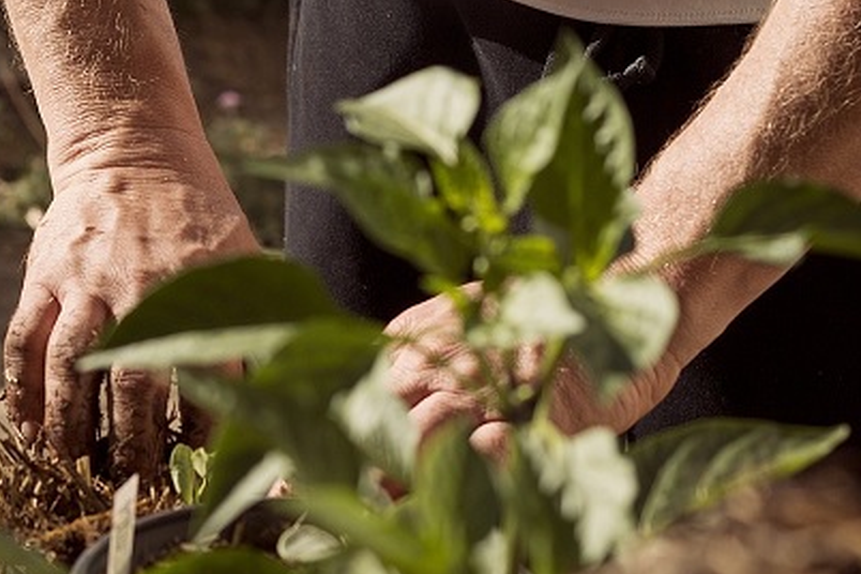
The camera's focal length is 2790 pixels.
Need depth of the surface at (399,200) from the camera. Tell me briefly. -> About 106.8 centimetres from the camera.
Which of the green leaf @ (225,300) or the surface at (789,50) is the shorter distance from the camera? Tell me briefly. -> The nearer one is the green leaf @ (225,300).
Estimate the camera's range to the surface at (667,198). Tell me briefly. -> It's about 153.3 centimetres away.
